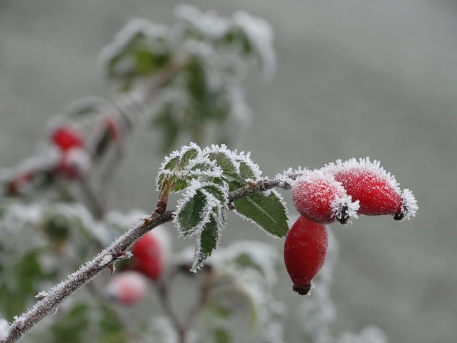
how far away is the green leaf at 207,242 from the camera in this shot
Roughly 20.8 centimeters.
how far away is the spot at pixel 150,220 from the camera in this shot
Roughly 20.3 centimeters.
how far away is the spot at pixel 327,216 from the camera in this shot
Roughly 20.1 centimeters.
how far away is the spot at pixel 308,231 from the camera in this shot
Roughly 21.2 centimeters.
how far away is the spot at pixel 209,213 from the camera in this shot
Roughly 20.7 centimeters.
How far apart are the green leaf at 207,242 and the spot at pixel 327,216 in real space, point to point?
Roughly 3.0 centimeters.
